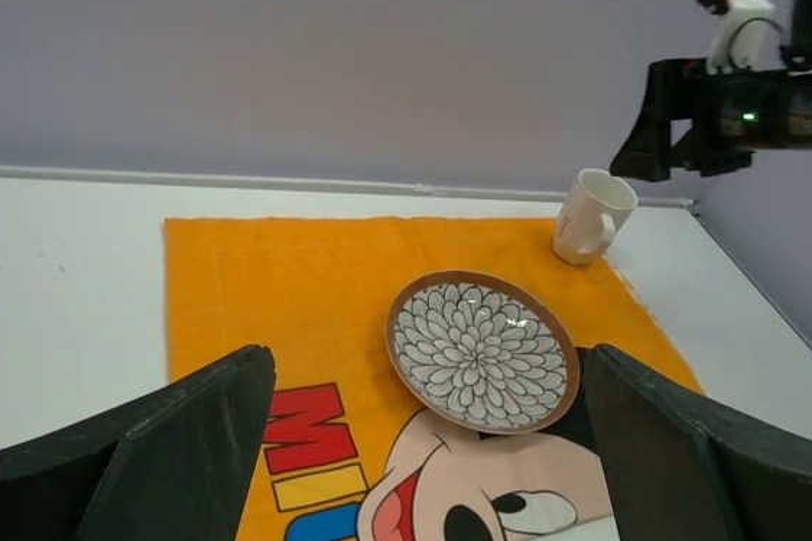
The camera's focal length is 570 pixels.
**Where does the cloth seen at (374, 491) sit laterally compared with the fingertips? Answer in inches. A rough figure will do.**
2 in to the left

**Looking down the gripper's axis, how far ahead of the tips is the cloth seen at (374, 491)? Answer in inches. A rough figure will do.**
3 in

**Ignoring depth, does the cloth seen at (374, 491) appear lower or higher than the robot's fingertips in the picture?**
lower

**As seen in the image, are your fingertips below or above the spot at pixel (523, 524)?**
above

